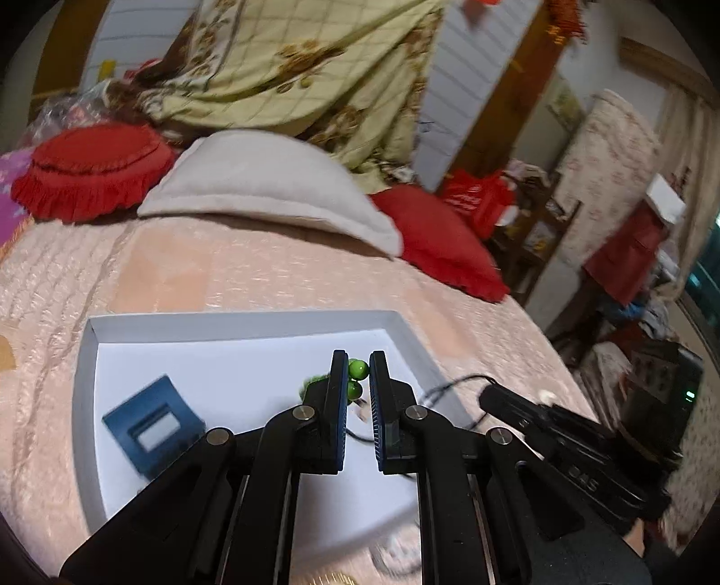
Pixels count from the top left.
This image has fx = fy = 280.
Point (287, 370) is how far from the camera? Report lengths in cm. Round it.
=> Depth: 24 cm.
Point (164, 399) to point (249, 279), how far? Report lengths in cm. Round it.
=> Approximately 19 cm.
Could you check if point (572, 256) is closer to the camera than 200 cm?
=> Yep.
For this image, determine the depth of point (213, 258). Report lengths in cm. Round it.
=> Around 31 cm.
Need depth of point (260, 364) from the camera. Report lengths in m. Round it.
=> Its depth is about 0.24 m.
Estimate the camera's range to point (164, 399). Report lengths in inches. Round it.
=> Somewhere near 6 in.
